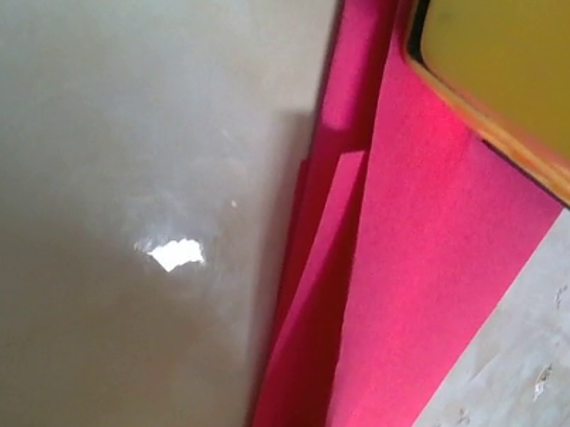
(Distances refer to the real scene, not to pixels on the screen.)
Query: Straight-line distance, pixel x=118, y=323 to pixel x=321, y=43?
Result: 43 millimeters
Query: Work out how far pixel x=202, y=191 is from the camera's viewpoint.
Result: 68 millimeters
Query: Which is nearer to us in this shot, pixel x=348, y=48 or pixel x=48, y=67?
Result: pixel x=48, y=67
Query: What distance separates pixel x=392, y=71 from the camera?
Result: 78 millimeters
